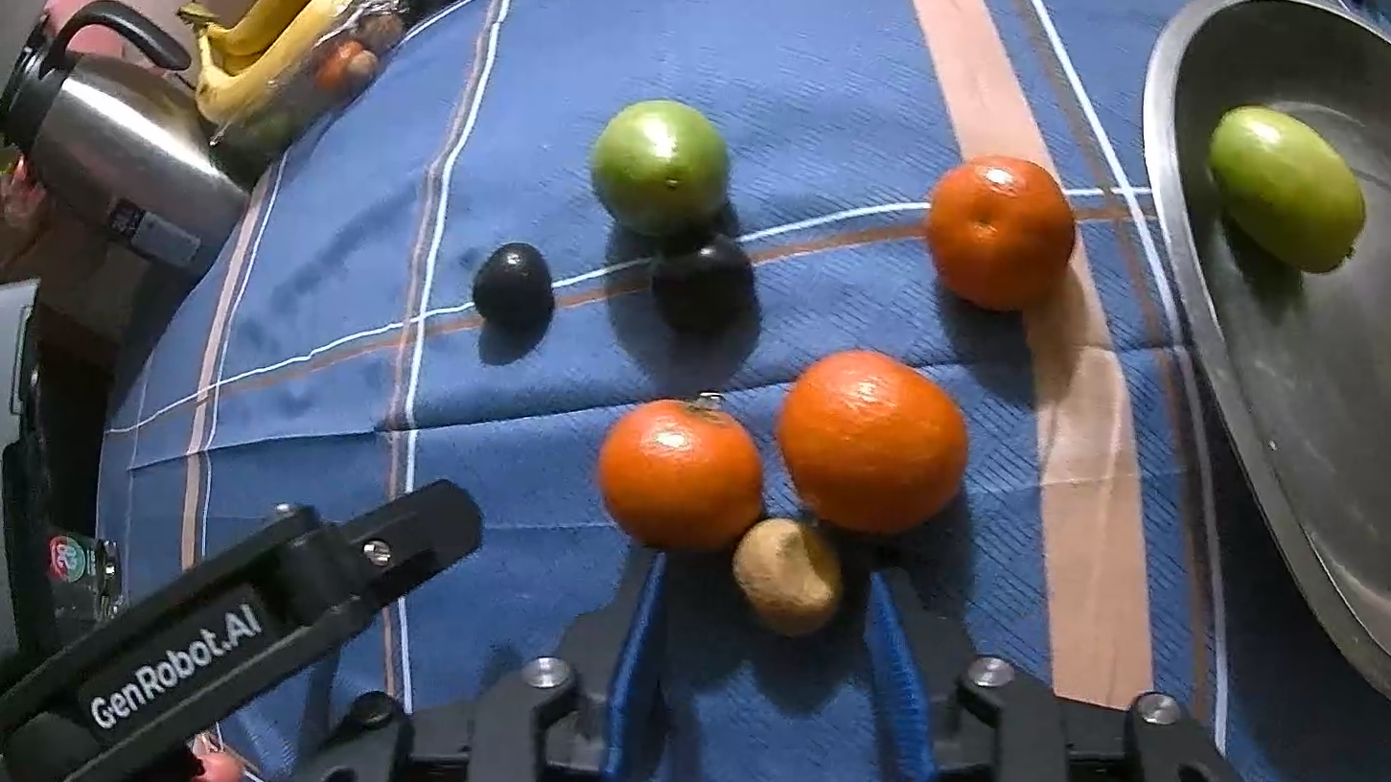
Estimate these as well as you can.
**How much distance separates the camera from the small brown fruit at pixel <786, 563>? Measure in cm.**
11.7 centimeters

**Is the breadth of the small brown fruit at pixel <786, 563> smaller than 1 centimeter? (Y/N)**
N

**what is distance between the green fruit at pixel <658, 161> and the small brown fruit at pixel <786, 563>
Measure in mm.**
95 millimeters

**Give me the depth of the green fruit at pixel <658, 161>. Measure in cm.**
12.8 centimeters

